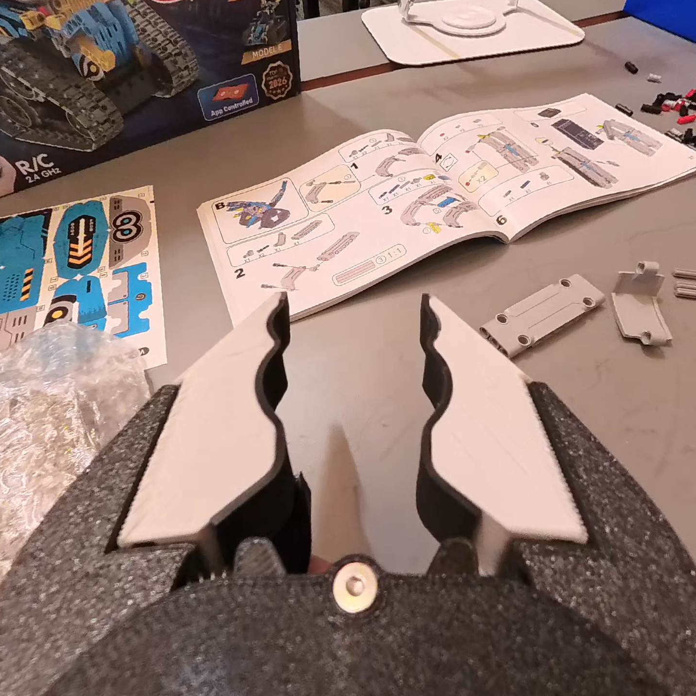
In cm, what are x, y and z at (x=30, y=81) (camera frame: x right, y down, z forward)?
(-20.8, -17.6, 25.9)

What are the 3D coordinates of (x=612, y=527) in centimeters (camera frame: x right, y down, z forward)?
(4.3, 2.9, 6.2)

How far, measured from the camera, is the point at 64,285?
0.249 m

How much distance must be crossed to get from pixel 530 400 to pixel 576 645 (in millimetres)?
49

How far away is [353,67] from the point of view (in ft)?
1.305

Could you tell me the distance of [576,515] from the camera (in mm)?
64

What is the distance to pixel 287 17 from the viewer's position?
312mm

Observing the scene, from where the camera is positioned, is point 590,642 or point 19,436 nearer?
point 590,642

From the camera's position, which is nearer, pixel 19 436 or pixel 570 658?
pixel 570 658

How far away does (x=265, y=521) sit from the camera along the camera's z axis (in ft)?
0.238

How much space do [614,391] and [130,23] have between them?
37.8 centimetres

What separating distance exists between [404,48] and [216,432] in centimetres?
48.1

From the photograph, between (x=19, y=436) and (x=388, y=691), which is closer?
(x=388, y=691)

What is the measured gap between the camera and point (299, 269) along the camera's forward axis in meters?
0.240

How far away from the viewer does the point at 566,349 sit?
20.5cm

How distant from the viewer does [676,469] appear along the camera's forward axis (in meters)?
0.169

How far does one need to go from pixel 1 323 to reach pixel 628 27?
660 mm

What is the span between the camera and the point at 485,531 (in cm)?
6.5

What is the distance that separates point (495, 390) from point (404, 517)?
9.9 centimetres

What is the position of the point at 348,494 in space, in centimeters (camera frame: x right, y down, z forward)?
(0.1, 6.4, 17.2)

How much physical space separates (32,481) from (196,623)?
0.405 ft
